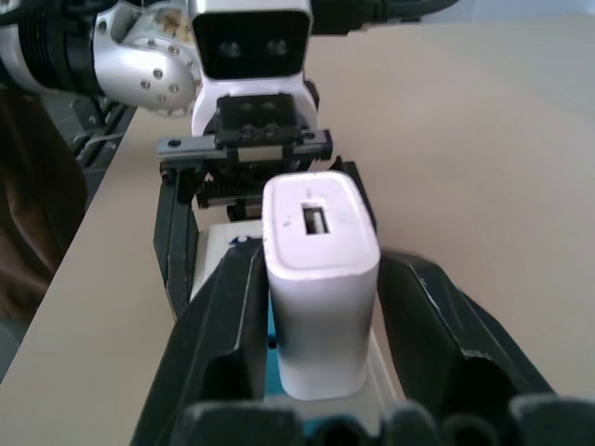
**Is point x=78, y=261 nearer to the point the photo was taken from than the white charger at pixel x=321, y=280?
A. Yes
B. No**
B. No

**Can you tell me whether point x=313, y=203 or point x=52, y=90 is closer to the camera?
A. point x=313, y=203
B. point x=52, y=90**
A. point x=313, y=203

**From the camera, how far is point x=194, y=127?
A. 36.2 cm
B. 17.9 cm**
B. 17.9 cm

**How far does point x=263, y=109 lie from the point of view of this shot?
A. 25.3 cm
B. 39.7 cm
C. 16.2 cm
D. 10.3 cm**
C. 16.2 cm

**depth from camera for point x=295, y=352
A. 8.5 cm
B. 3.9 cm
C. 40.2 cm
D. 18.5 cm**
A. 8.5 cm

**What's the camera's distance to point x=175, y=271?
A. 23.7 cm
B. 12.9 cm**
B. 12.9 cm

